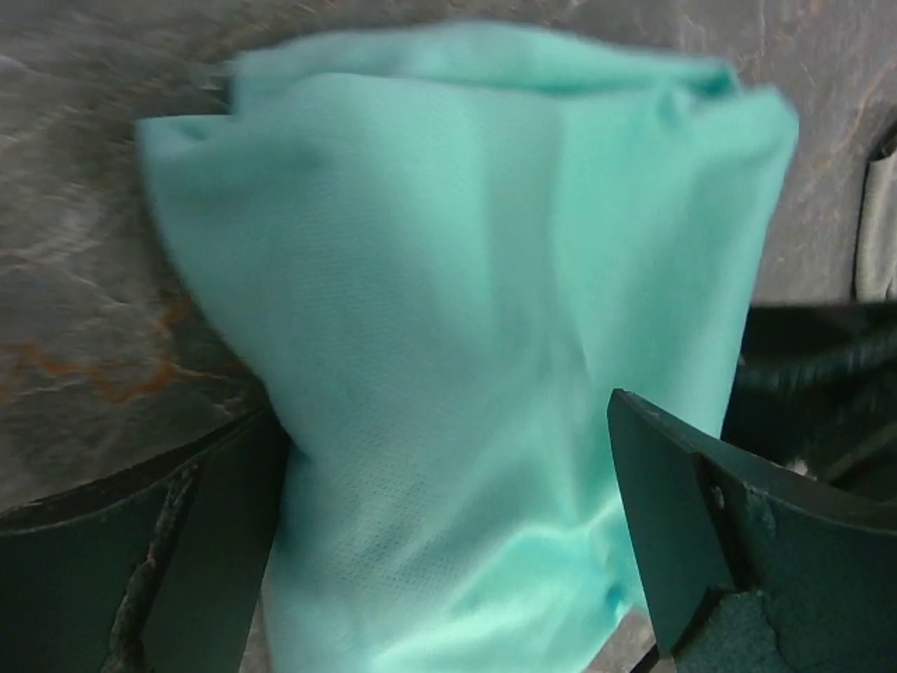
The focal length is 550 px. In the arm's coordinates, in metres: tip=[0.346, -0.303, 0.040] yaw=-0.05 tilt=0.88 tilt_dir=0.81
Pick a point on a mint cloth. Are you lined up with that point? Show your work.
Mint cloth: at (453, 230)
Where the gripper would land if it went straight down: (450, 407)
Error right in the image ≈ 0.006 m
Error up in the image ≈ 0.046 m
Image right, in the arm's axes = (cos(yaw), sin(yaw)) = (cos(-0.05), sin(-0.05)) = (0.999, -0.050)
Image up, in the arm's axes = (-sin(yaw), cos(yaw)) = (0.050, 0.999)
Move = error right × image right + error up × image up = 0.006 × (0.999, -0.050) + 0.046 × (0.050, 0.999) = (0.008, 0.046) m
New position = tip + move = (0.346, -0.303) + (0.008, 0.046) = (0.354, -0.257) m
Distance to move = √(0.008² + 0.046²) = 0.047 m
Lined up (within 0.02 m)? 0.047 ≥ 0.02, so no
